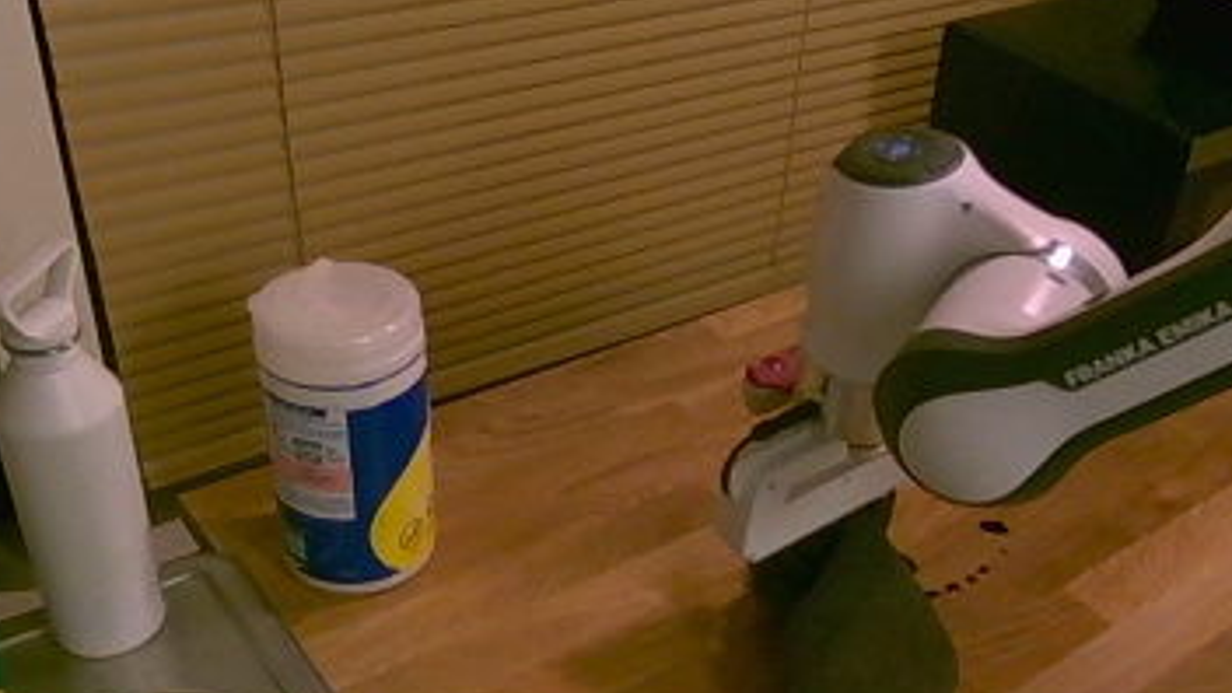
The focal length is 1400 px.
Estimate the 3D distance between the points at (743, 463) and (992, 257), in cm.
18.7
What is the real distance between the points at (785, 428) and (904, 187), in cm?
17.0
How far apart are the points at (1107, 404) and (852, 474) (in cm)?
24.6
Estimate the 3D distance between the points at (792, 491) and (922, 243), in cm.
18.4
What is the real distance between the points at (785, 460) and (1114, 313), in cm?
25.1
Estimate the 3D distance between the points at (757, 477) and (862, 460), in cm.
8.2
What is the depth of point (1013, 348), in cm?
64.7
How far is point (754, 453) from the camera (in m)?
0.81
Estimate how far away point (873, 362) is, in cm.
78.0
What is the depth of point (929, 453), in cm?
67.5
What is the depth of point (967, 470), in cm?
67.0
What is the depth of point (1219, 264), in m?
0.59
